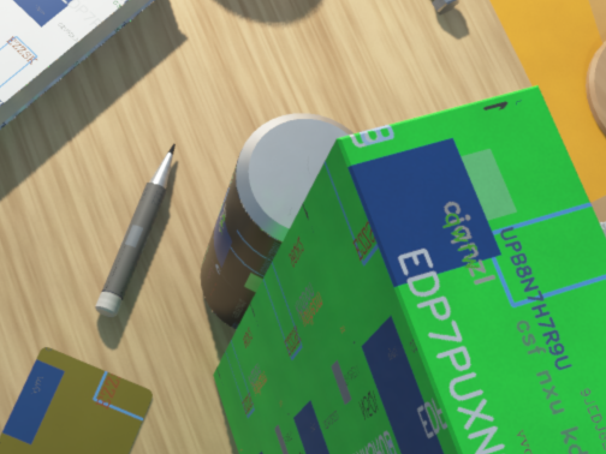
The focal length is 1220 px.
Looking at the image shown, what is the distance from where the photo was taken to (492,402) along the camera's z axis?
283 millimetres

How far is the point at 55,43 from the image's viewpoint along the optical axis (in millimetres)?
561

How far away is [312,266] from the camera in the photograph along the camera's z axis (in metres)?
0.349

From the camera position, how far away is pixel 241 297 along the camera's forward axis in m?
0.510

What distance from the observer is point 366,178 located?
296mm

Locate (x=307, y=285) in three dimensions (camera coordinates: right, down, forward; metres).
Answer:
(0.001, 0.017, 0.360)

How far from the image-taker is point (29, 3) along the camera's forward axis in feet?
1.855

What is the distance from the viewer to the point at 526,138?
1.009 feet

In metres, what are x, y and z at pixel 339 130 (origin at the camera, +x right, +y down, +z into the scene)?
(0.014, -0.036, 0.451)

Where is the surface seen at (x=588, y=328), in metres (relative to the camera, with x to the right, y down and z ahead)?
(0.068, 0.024, 0.294)

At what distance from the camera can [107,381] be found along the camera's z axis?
53.8 centimetres

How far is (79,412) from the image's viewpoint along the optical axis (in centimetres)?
53.1
